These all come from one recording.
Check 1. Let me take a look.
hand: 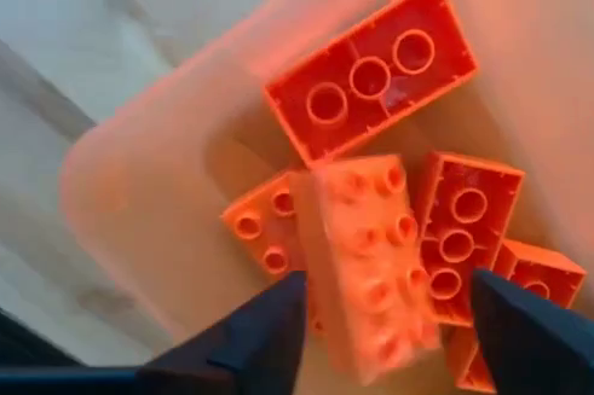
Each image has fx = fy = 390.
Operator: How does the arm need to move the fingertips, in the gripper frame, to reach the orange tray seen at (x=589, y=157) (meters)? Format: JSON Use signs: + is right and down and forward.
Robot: {"right_m": 0.088, "down_m": -0.022, "forward_m": 0.067}
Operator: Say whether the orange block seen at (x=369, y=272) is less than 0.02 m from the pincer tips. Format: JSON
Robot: {"estimate": true}
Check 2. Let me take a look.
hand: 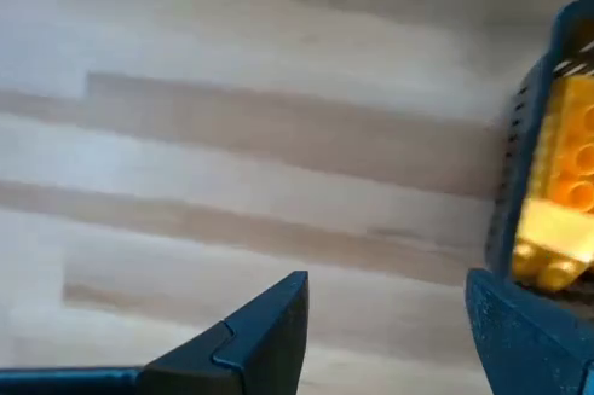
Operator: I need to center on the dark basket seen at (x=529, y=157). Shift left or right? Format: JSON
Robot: {"estimate": "right"}
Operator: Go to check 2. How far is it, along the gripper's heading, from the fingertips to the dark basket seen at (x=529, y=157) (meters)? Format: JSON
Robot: {"estimate_m": 0.036}
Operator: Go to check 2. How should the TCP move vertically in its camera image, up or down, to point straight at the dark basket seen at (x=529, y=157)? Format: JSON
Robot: {"estimate": "up"}
